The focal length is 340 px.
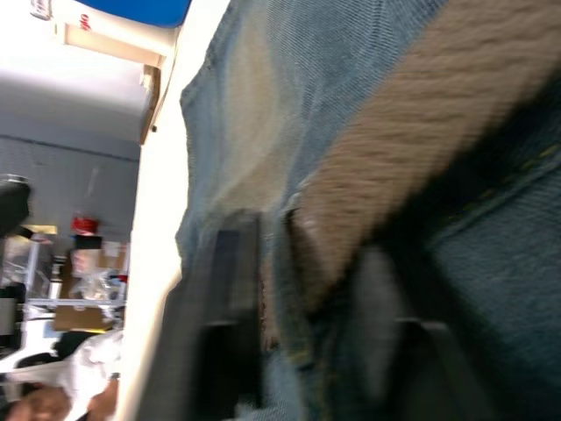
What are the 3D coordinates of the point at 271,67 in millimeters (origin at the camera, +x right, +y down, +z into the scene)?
(-6, -90, 222)

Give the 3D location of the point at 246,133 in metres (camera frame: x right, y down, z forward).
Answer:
(-0.025, -0.053, 0.251)

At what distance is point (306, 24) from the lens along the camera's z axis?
0.588 feet

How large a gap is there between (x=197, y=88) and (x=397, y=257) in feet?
1.22

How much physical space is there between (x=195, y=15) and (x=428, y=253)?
0.50m

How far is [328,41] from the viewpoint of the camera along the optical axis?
15.5cm

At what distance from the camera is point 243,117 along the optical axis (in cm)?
26.3

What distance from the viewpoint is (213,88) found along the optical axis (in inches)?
13.32

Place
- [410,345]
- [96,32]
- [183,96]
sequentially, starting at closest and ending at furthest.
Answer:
[410,345] → [183,96] → [96,32]

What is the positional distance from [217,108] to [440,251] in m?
0.28

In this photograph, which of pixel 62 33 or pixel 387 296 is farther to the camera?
pixel 62 33

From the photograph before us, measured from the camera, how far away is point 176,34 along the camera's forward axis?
586 millimetres

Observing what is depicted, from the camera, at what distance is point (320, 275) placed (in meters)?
0.08

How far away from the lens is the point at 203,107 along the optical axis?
1.185ft

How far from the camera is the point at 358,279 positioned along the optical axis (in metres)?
0.07

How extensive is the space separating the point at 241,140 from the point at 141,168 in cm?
58.8

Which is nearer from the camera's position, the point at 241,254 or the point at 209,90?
the point at 241,254

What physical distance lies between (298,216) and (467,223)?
37 millimetres

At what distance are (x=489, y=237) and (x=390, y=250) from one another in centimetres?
2.1

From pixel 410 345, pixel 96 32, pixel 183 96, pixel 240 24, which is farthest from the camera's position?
pixel 96 32

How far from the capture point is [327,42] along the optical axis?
0.15 m

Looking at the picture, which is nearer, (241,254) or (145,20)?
(241,254)

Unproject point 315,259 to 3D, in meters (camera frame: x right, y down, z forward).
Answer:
(0.008, 0.012, 0.080)
